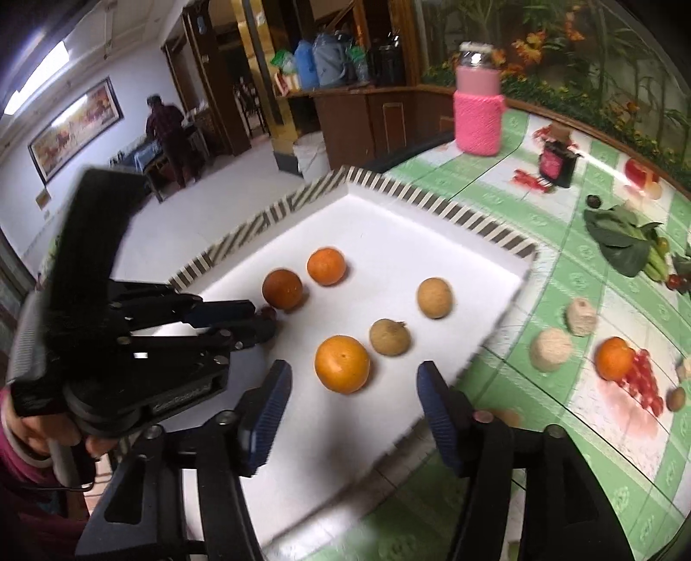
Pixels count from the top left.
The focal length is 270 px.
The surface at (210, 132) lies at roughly 2.791 metres from the camera.
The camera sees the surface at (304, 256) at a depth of 0.243 metres.
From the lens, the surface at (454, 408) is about 0.080 metres away.
